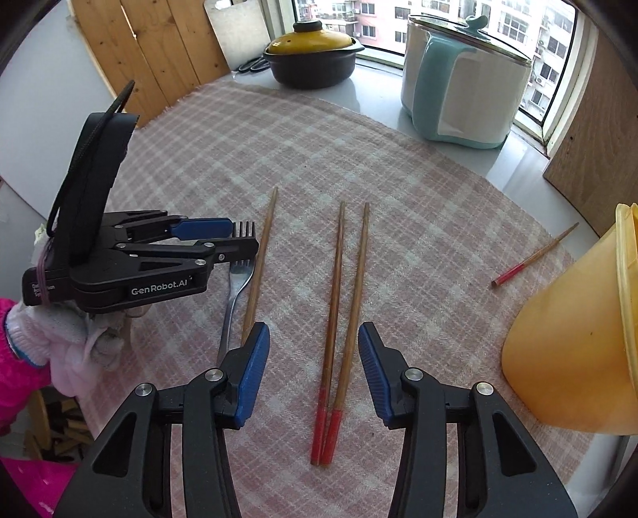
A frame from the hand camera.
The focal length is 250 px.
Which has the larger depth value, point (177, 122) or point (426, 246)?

point (177, 122)

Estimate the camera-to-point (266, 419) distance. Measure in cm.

15.2

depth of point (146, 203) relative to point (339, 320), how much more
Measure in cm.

8.5

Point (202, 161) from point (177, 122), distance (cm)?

18.8

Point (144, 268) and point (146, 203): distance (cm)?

21.6

